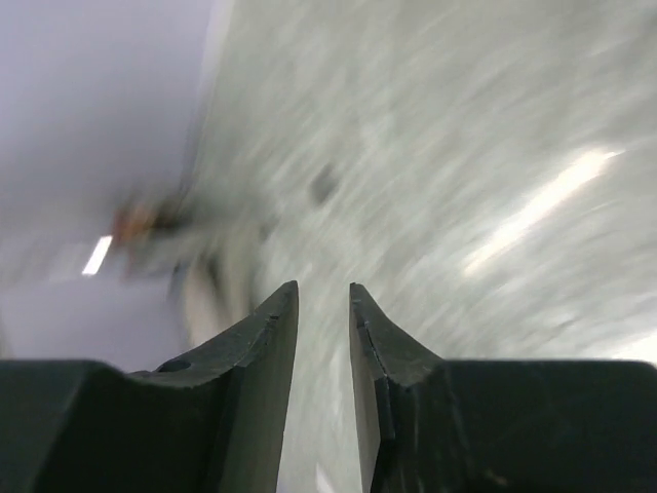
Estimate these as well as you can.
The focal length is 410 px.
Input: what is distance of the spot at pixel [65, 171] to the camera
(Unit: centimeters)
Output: 58.7
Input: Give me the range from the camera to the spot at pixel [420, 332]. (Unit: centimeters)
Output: 41.9
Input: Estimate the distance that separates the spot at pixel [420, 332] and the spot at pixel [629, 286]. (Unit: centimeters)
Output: 19.9
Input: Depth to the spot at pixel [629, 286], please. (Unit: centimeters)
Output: 26.3
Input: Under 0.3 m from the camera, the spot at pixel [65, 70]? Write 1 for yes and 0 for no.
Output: 0
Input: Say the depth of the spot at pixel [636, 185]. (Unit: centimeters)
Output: 24.5
